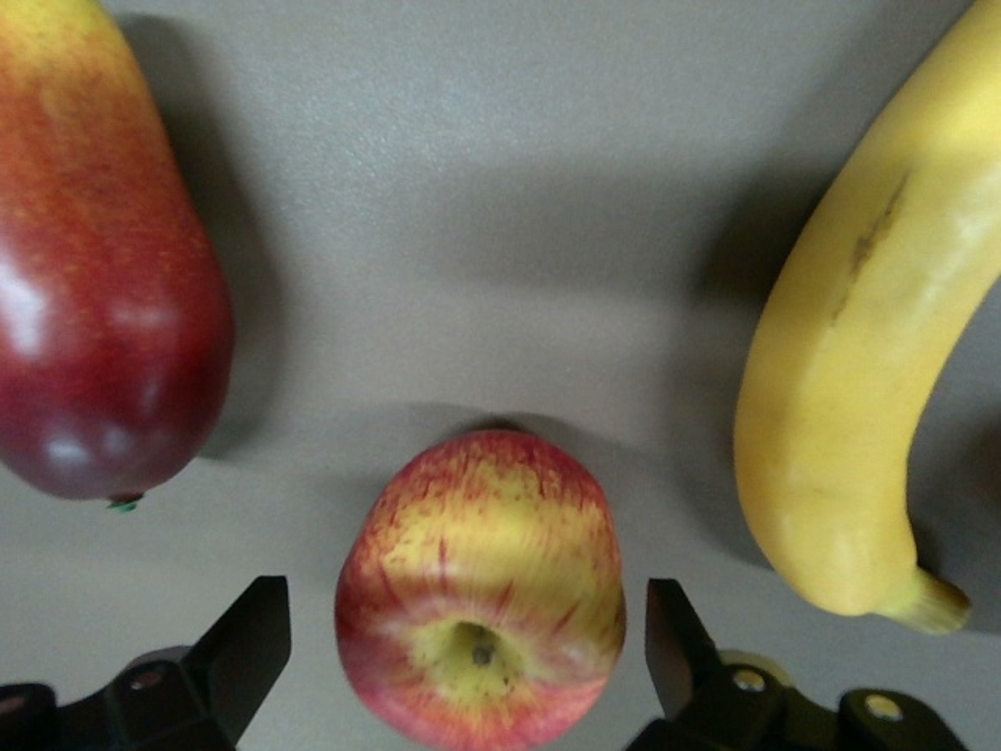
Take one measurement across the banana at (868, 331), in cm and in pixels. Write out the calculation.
Actual span ~ 12.8 cm
Opposite edges: (842, 614), (890, 100)
Apparent span = sqrt((890 - 842)**2 + (614 - 100)**2) = 516 px
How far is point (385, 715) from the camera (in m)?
0.138
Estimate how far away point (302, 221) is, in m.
0.168
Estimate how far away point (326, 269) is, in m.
0.172
